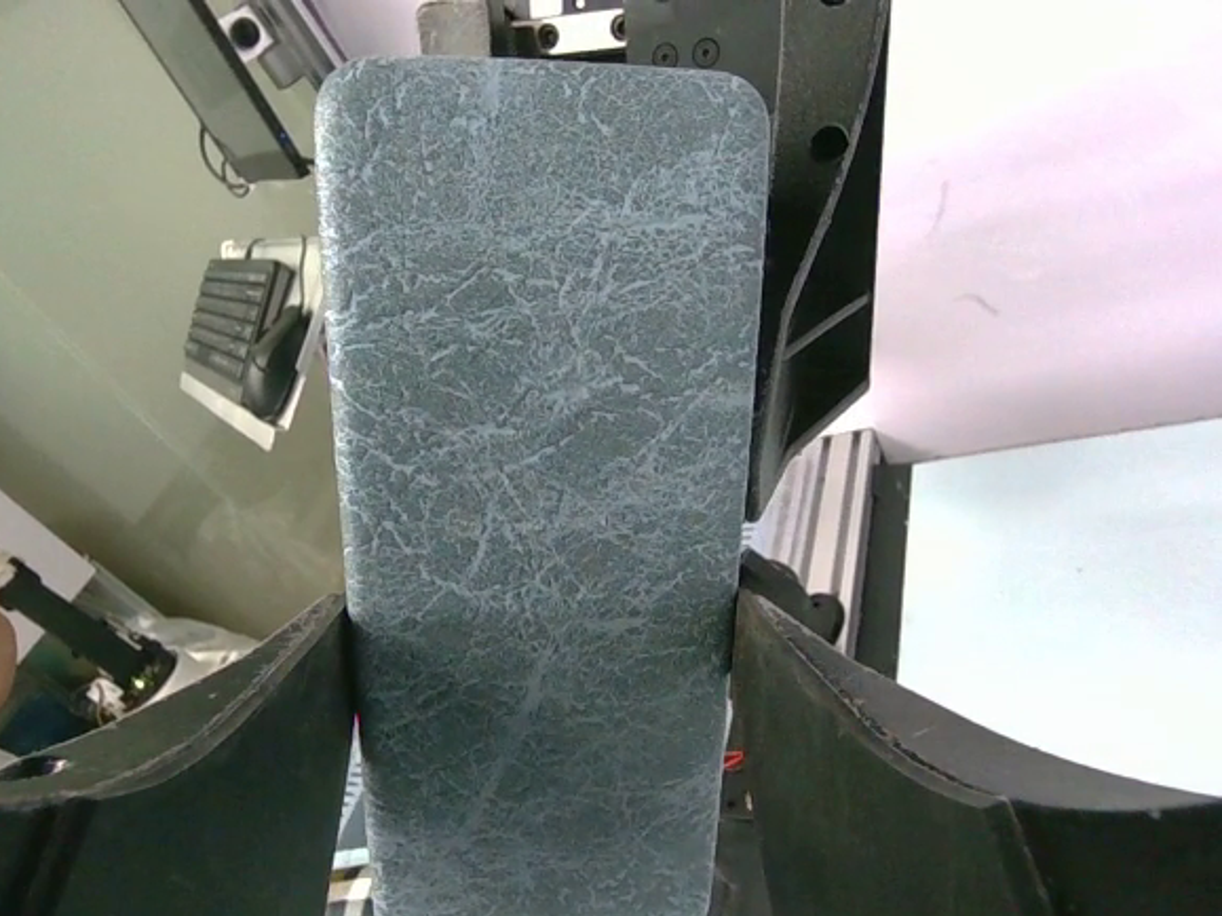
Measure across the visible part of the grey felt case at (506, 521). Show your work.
Real size: about 5.9 cm
Edges: (345, 521), (741, 521)
Apparent size = 741 - 345 = 396 px
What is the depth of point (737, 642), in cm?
13.4
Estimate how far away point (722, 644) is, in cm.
13.3
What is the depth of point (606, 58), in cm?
22.4
